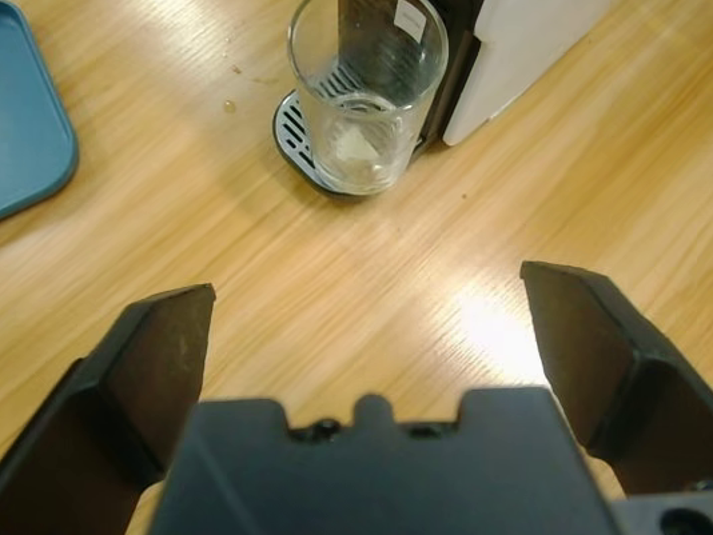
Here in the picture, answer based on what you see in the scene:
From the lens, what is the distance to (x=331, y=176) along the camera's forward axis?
24.7 centimetres

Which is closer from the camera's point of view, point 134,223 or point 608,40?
point 134,223

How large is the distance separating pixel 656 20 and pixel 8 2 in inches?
19.88

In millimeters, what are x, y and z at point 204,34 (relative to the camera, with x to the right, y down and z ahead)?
(-112, -171, 315)

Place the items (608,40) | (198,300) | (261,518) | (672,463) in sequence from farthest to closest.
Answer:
(608,40)
(198,300)
(672,463)
(261,518)

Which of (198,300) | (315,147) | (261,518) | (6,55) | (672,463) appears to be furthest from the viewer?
(6,55)

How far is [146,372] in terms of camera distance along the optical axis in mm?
86

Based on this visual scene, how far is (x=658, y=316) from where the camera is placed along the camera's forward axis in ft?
0.904

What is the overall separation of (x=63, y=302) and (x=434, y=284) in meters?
0.242

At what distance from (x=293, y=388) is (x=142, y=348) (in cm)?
17.4

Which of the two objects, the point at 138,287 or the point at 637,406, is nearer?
the point at 637,406

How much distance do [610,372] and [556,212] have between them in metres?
0.242

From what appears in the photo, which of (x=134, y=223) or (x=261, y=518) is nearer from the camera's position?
(x=261, y=518)

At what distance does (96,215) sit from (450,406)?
0.267 m

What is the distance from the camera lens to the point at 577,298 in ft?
0.305

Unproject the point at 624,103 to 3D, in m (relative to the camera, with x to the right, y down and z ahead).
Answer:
(0.210, -0.128, 0.321)

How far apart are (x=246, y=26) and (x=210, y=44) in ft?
0.101

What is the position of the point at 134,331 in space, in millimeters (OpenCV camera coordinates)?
(-48, 14, 85)

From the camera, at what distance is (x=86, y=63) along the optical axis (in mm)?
303

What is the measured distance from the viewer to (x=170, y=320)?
0.098 meters

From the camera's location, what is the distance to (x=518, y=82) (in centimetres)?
28.9

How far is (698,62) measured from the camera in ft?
1.108

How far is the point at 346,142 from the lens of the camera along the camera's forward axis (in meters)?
0.207
